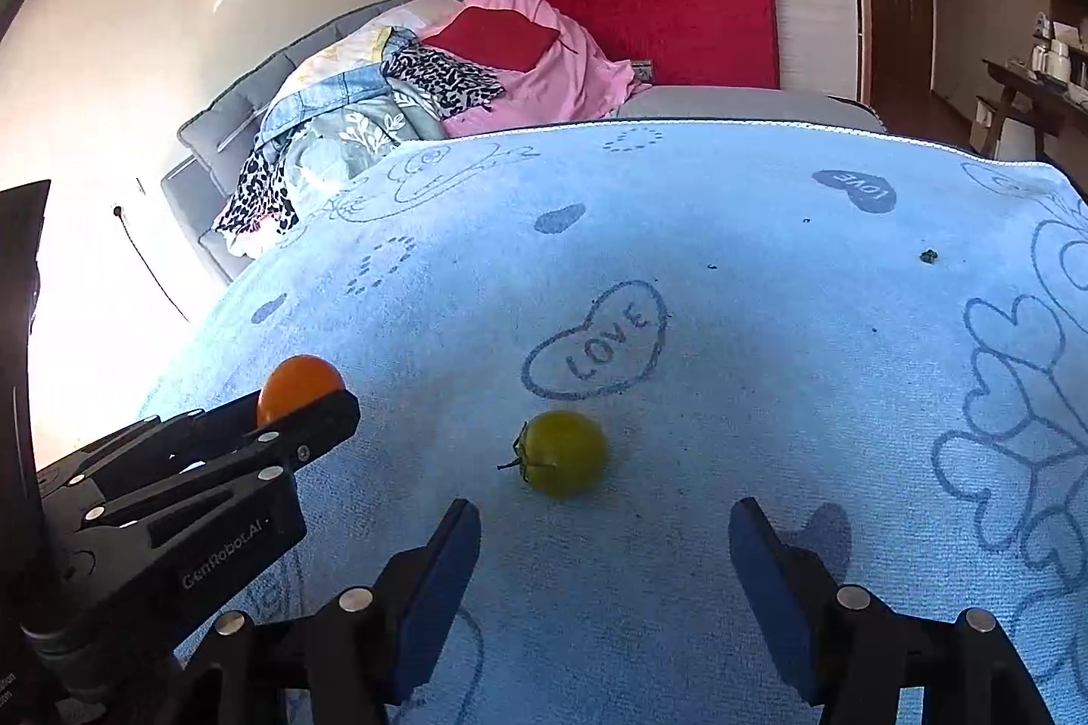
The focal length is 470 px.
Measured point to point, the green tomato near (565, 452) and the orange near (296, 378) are 4 in apart.
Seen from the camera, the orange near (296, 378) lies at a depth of 6 in.
